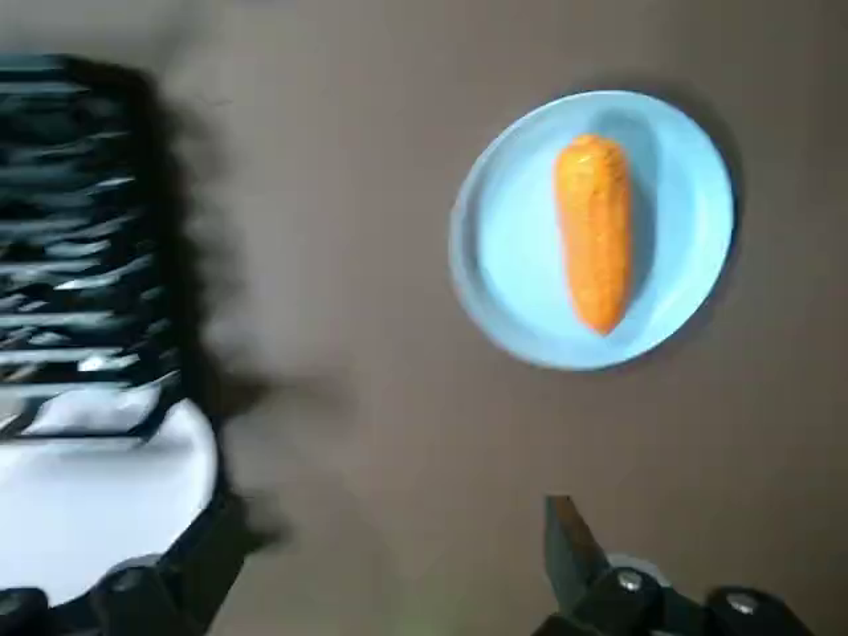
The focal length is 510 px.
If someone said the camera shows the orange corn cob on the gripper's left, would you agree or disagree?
disagree
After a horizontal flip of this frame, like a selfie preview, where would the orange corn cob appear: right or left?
left
